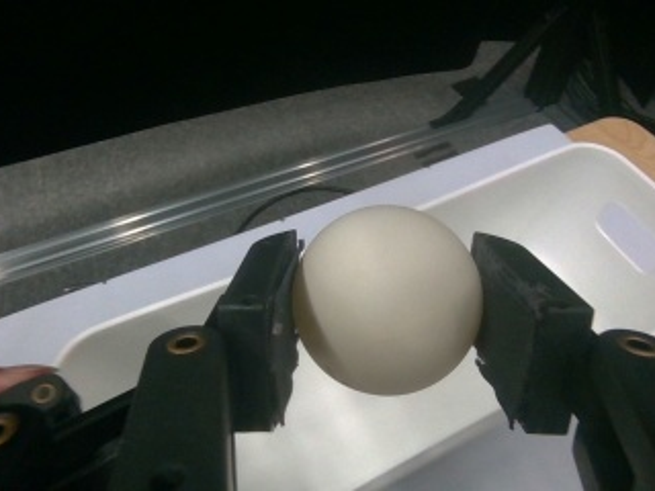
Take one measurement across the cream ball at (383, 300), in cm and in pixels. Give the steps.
Real size: about 3.8 cm
Endpoints: (295, 300), (482, 300)
Apparent size = 482 - 295 = 187 px
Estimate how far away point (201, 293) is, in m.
0.182
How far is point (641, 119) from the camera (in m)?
1.289
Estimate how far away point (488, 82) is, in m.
1.280
